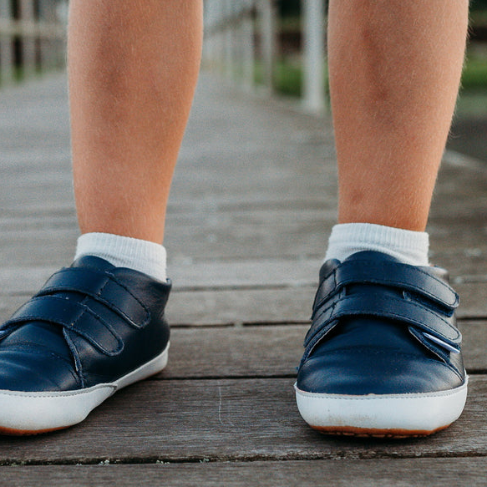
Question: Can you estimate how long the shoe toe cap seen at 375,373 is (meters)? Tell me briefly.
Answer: 0.068 meters.

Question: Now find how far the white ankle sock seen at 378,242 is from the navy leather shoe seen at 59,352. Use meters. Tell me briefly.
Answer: 0.154 meters or so.

